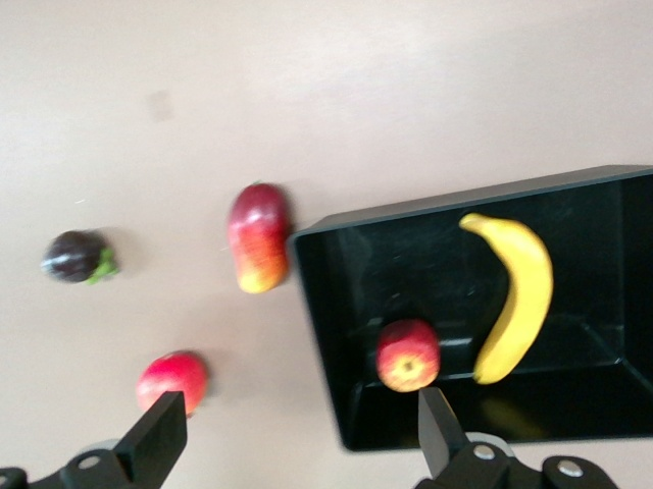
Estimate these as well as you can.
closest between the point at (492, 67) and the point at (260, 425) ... the point at (492, 67)
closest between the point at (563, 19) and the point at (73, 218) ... the point at (563, 19)
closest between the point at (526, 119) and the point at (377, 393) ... the point at (526, 119)
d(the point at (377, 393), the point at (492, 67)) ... 38 cm
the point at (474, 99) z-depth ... 38 cm
